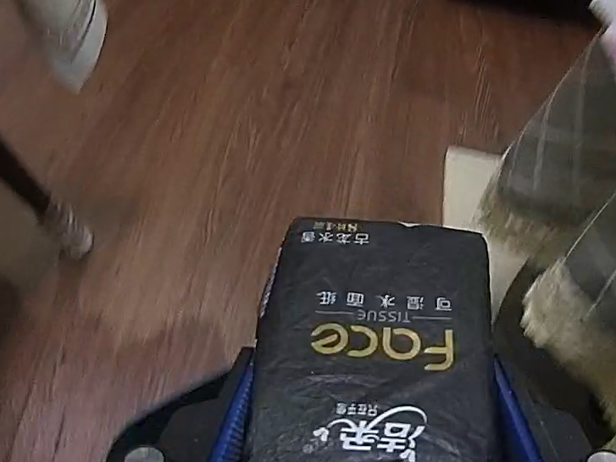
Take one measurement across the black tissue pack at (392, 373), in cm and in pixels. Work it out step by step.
Physical span: about 4.9 cm
Endpoints: (254, 366), (493, 379)
Span in the image = sqrt((493 - 254)^2 + (379 - 366)^2) = 239 px
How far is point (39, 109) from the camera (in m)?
0.766
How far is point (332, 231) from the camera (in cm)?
13.1
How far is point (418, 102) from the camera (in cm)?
87.2
